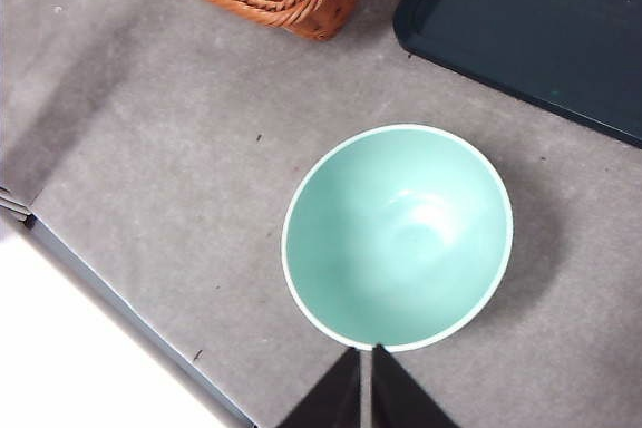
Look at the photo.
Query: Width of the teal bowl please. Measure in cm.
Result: Roughly 11.6 centimeters.
